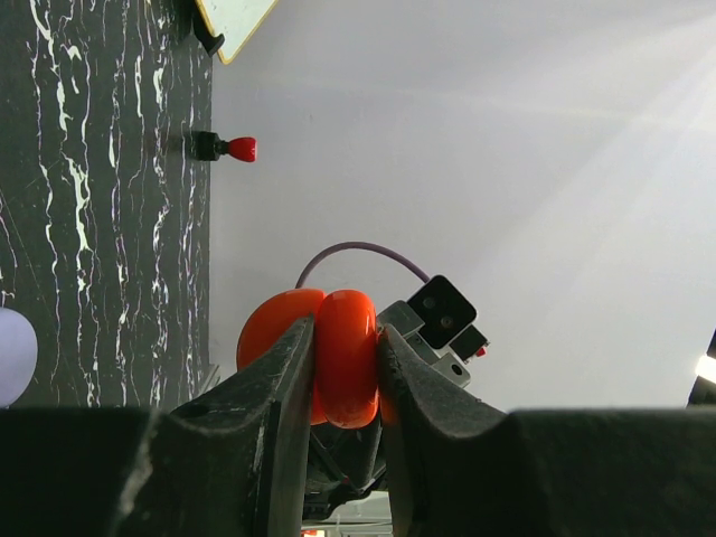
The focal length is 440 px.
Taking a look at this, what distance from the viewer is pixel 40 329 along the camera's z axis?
0.261 m

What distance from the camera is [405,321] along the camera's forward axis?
26.9 centimetres

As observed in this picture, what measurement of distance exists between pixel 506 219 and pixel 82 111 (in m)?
0.659

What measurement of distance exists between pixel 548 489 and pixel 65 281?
325 mm

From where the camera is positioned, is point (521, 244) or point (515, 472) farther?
point (521, 244)

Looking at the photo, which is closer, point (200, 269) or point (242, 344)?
point (242, 344)

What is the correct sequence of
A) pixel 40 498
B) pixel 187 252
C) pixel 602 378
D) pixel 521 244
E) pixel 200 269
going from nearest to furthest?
pixel 40 498 → pixel 187 252 → pixel 200 269 → pixel 521 244 → pixel 602 378

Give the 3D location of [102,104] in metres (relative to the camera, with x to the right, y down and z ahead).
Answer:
(-0.184, -0.124, 0.322)

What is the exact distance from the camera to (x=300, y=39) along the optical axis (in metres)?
0.698

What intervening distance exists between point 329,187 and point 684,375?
78.0 cm

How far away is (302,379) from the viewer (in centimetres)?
11.0

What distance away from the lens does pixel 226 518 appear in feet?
0.191

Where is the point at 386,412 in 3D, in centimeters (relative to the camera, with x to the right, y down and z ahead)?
(0.9, 3.3, 10.3)

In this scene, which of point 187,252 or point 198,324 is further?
point 198,324

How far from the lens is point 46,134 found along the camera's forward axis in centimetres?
25.7

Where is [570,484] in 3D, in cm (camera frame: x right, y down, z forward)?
(1.5, 1.5, 3.0)

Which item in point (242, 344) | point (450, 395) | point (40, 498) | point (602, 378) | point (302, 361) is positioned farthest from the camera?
point (602, 378)

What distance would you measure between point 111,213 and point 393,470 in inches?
13.31

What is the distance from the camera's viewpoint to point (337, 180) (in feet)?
2.425

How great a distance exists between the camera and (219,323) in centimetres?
76.4

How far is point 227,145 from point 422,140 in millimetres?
321

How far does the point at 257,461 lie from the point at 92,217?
1.039ft

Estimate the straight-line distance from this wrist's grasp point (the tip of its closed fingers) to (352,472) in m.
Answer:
0.095

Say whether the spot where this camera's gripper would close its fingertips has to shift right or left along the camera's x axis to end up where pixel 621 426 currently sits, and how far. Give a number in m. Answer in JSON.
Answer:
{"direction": "right", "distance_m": 0.022}

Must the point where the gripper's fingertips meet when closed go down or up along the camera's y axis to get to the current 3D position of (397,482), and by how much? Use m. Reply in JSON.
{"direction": "down", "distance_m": 0.020}

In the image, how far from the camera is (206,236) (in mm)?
681

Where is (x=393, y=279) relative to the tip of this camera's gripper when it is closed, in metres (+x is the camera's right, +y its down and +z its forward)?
(0.078, -0.006, 0.626)
